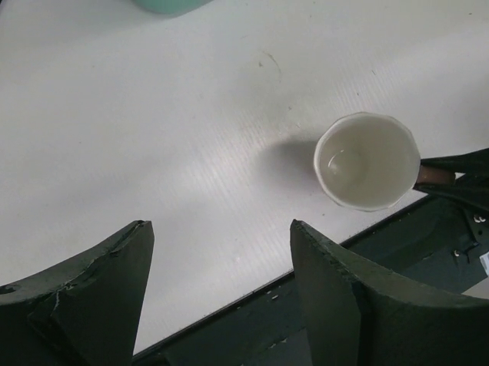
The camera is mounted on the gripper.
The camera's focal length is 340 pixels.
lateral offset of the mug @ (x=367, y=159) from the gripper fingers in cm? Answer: right: 13.8
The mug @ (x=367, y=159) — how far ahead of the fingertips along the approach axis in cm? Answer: 14.4
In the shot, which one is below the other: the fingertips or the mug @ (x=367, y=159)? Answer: the fingertips
